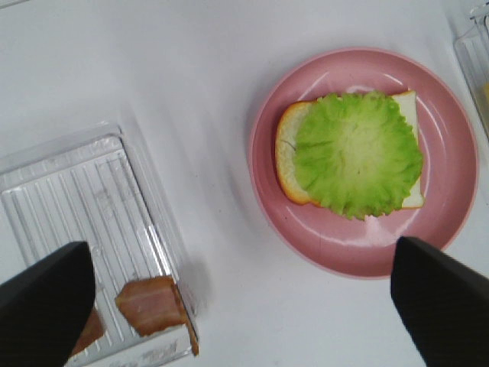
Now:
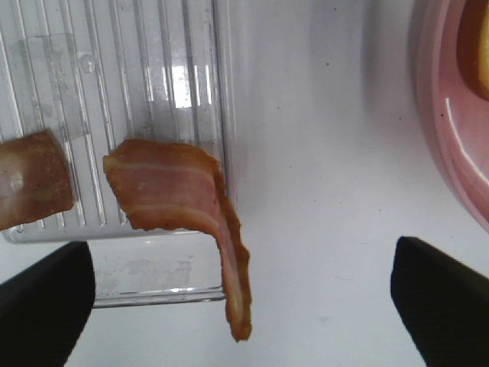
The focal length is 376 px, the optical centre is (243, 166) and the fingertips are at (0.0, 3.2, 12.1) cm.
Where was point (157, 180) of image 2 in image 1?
[147, 303]
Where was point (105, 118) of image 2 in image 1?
[111, 277]
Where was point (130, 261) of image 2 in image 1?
[142, 353]
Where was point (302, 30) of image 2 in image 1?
[201, 198]
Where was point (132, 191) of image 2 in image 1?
[135, 313]
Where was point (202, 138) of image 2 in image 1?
[165, 270]
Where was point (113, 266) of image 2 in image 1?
[133, 359]
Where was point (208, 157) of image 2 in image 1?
[170, 279]
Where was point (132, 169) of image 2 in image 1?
[132, 300]
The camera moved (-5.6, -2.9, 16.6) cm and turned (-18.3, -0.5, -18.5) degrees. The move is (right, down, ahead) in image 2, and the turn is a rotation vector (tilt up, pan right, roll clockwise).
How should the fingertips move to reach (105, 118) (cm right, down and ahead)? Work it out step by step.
Same point in image 1: (111, 277)
Lens distortion: small
Corrected for the turn = (111, 277) rotated by (18.3, 0.5, 18.5) degrees = (109, 110)
Shift in y = 110 - 118 = -8 px, too small to triangulate
Depth by eye ≈ 18.8 cm
Right of the camera = (x - centre x) · depth / focal length = (105 - 243) · 18.8 / 376 = -6.9 cm
Down from the camera = (y - centre y) · depth / focal length = (118 - 166) · 18.8 / 376 = -2.4 cm
From the fingertips = (right, down, depth) - fingertips = (-6.9, -2.4, 18.8) - (0.0, 3.2, 12.1) = (-6.9, -5.6, 6.7) cm
Would the fingertips close on that exact spot? no
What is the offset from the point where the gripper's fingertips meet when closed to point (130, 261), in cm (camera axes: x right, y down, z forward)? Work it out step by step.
Same point in image 1: (142, 353)
Lens distortion: small
Corrected for the turn = (142, 353) rotated by (18.3, 0.5, 18.5) degrees = (122, 185)
Shift in y = 185 - 261 = -76 px
Pixels from centre = 185 - 166 = 19 px
Depth = (focal length · move down - pixels from centre · move ahead) / shift = (376 · (-2.9) - 19 · 16.6) / (-76) = (-1090.4 - 315.4) / (-76) = -1405.8 / (-76) = 18.5 cm
Right of the camera = (x - centre x) · depth / focal length = (130 - 243) · 18.5 / 376 = -5.6 cm
Down from the camera = (y - centre y) · depth / focal length = (261 - 166) · 18.5 / 376 = 4.7 cm
From the fingertips = (right, down, depth) - fingertips = (-5.6, 4.7, 18.5) - (0.0, 3.2, 12.1) = (-5.6, 1.5, 6.4) cm
Would the fingertips close on that exact spot? no
